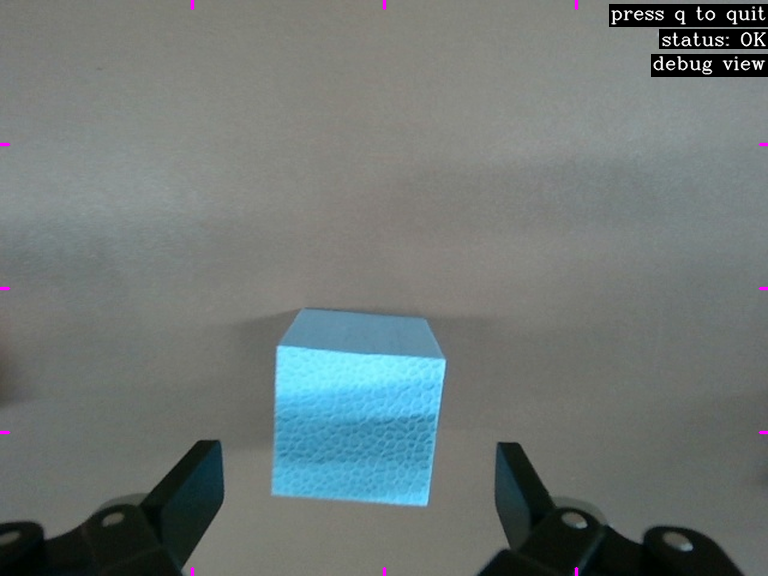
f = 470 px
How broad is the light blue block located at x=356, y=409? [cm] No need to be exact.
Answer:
6 cm.
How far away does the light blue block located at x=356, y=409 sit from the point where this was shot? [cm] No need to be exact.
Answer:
17 cm.
